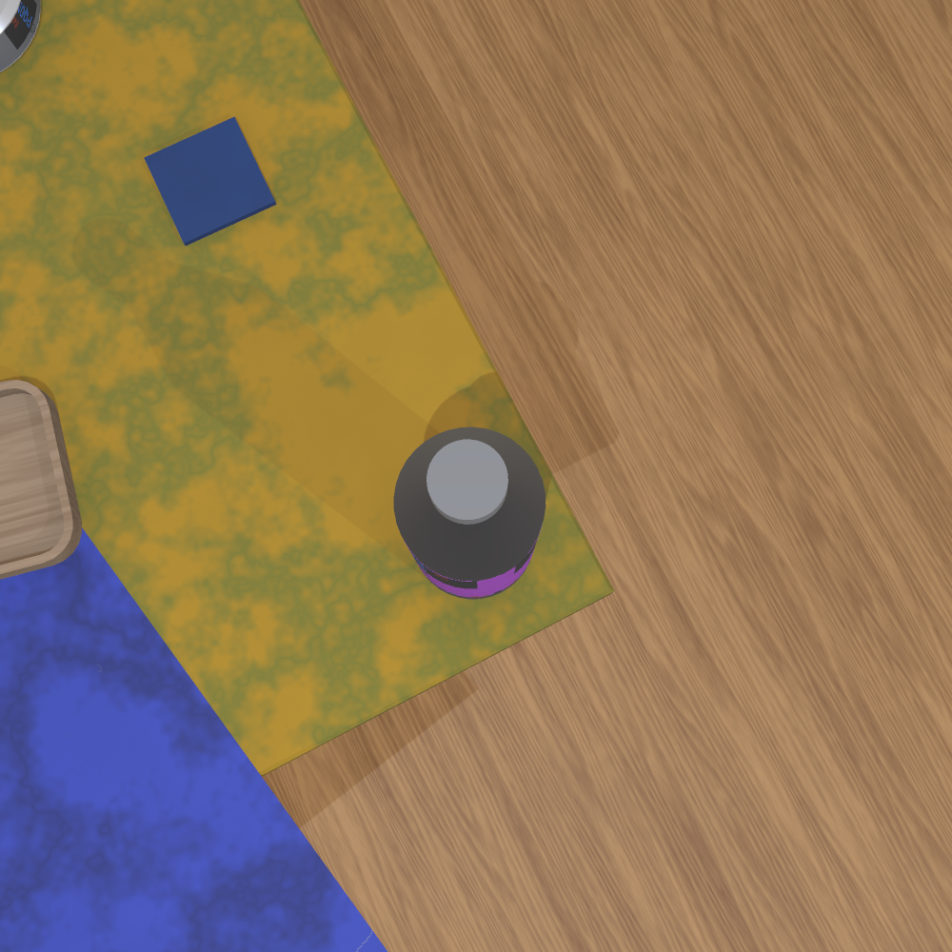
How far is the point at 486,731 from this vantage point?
4.663ft

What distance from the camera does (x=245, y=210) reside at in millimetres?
681

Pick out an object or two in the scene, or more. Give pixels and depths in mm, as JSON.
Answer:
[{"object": "tile", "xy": [209, 181], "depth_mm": 684}]

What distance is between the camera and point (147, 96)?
27.45 inches

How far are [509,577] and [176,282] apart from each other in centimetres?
24.9

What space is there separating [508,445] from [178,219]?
264 millimetres

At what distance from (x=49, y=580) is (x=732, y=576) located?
942 mm

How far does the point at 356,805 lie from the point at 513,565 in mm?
945

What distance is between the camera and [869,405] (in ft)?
4.846

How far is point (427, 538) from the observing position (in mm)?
509

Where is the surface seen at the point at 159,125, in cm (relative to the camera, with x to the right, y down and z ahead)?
(-17.1, -19.0, 69.5)

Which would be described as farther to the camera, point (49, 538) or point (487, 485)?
point (49, 538)

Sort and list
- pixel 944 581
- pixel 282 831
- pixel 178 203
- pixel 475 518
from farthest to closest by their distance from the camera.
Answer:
pixel 944 581
pixel 178 203
pixel 282 831
pixel 475 518

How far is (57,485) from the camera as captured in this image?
2.125 ft

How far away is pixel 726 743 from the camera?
1.417 m

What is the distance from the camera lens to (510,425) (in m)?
0.666

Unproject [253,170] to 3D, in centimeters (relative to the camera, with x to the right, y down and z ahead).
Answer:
(-11.9, -16.3, 68.5)
